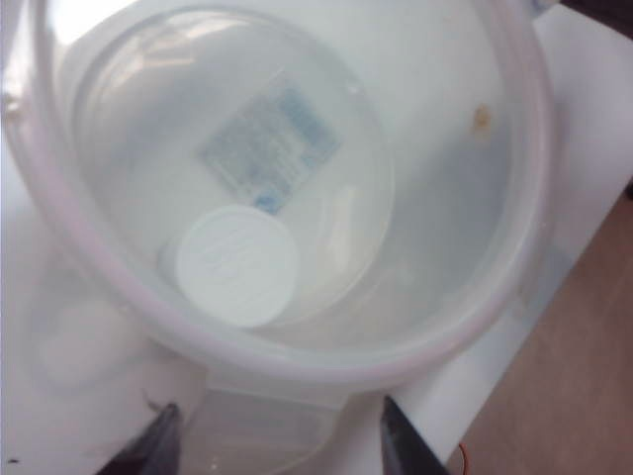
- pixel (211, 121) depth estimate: 18.2 cm
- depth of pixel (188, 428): 16.6 cm
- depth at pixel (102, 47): 16.7 cm
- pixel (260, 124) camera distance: 19.2 cm
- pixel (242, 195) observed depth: 18.4 cm
